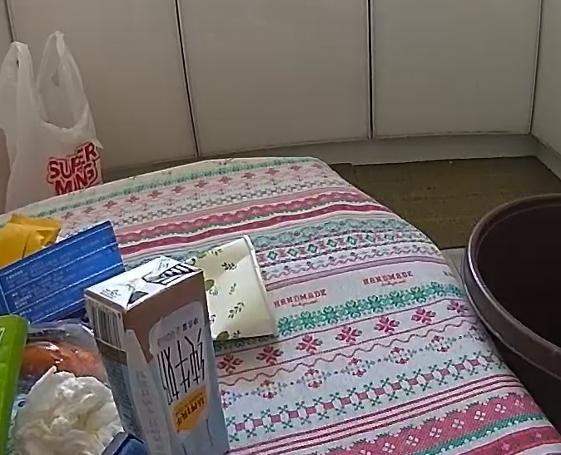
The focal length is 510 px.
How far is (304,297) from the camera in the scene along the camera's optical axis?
399mm

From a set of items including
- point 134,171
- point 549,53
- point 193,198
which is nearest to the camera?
point 193,198

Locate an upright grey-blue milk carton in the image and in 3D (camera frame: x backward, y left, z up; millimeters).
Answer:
(162,369), at (-233, 57, -65)

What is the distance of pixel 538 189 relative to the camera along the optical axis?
3.528 feet

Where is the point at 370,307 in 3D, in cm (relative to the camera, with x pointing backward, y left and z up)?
(-38.0, -6.8, -6.0)

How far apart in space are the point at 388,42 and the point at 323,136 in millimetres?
266

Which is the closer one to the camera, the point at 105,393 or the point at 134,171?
the point at 105,393

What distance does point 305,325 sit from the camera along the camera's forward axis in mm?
374

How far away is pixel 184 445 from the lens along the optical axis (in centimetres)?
25.5

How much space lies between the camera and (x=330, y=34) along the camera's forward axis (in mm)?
1070

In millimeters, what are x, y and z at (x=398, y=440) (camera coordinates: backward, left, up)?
(-276, -67, -124)

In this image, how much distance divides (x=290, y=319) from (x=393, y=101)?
2.905 ft

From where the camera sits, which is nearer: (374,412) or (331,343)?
(374,412)

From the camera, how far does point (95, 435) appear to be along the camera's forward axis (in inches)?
10.91

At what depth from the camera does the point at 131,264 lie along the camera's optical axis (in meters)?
0.479

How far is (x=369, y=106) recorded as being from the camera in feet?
3.795

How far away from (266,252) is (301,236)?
4.0 cm

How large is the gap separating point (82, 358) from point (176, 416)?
9.1 centimetres
